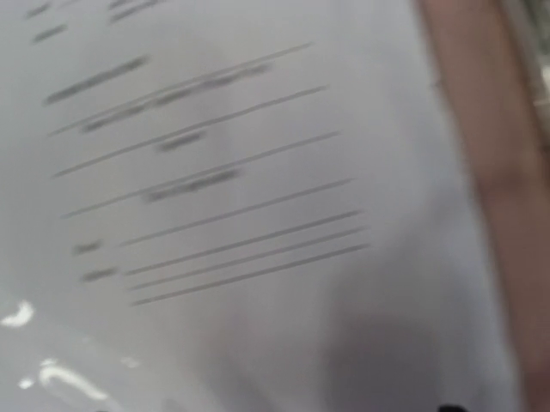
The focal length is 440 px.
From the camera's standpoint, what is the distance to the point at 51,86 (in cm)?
14.6

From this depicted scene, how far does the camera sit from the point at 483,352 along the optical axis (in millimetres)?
104

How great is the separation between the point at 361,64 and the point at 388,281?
5.9cm

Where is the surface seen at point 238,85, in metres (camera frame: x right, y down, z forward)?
(-0.009, -0.035, 0.126)

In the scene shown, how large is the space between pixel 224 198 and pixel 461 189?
6.5 cm

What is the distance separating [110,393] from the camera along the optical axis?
0.443ft

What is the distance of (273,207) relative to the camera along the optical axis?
121 millimetres

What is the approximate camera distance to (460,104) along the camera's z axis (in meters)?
0.11

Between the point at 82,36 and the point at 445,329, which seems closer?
the point at 445,329

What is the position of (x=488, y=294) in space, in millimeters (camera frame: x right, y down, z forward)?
(56, 23, 104)

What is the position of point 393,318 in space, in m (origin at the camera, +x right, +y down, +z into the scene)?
(0.032, 0.030, 0.111)

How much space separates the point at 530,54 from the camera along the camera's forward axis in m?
0.10

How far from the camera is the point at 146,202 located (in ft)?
0.44

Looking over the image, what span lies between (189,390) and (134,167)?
71 millimetres

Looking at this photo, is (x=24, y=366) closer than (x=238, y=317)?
No

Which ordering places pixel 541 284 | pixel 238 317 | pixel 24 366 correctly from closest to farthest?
1. pixel 541 284
2. pixel 238 317
3. pixel 24 366

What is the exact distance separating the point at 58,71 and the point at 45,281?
0.08 m

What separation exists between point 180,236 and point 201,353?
0.04m

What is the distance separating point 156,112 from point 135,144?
0.041 feet

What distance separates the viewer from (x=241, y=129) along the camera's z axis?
0.12 metres

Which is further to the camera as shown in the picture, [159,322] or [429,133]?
[159,322]

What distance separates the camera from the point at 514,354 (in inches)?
4.01

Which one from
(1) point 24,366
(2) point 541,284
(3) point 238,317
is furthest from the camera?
(1) point 24,366
